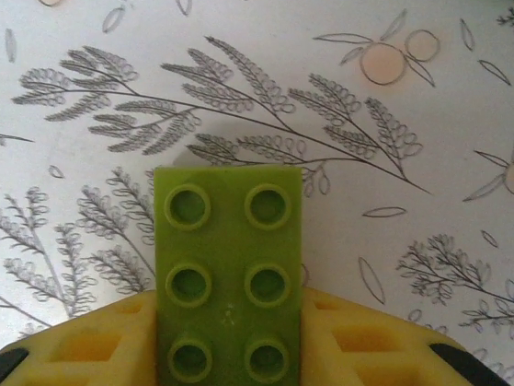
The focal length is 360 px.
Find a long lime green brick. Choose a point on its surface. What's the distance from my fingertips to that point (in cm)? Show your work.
Where the fingertips would meet: at (227, 307), depth ≈ 9.3 cm
Long lime green brick: at (229, 221), depth ≈ 7.6 cm
Ahead = object depth - fingertip depth = 7.6 - 9.3 = -1.7 cm
Right of the fingertips ≈ 0.0 cm
Down from the fingertips ≈ -2.5 cm
Distance = √(ahead² + right² + down²) = √((-1.7)² + 0.0² + (-2.5)²) = 3.0 cm
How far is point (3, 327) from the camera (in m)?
0.100
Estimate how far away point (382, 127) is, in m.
0.093
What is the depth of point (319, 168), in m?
0.094
